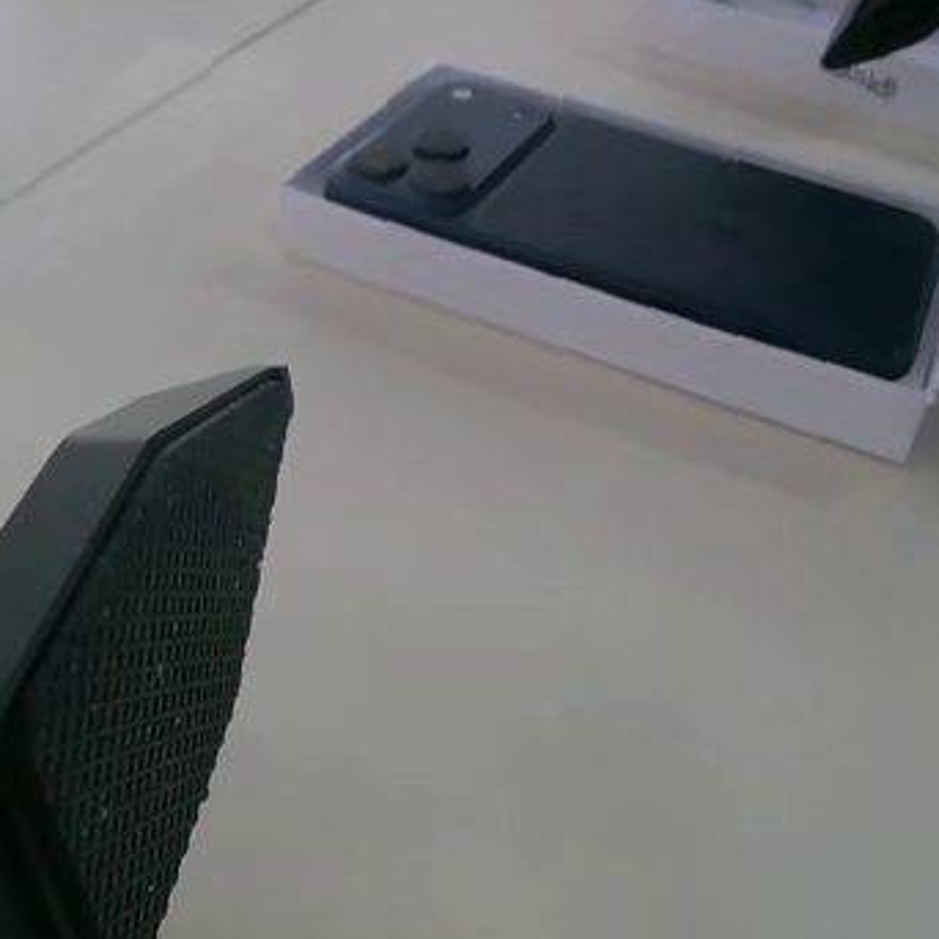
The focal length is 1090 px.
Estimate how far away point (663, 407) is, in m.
0.254
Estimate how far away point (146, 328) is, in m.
0.260
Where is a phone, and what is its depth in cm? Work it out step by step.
Pixel: (742, 248)
Opposite edges: (374, 131), (929, 306)
Size in pixels = sqrt((929 - 374)^2 + (306 - 131)^2) = 582 px
True size: about 15.3 cm
Depth = focal length * true size / size in pixels = 1090 * 15.3 / 582 = 28.7 cm
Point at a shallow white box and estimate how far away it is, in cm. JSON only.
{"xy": [847, 407], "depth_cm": 24.2}
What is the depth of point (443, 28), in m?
0.410
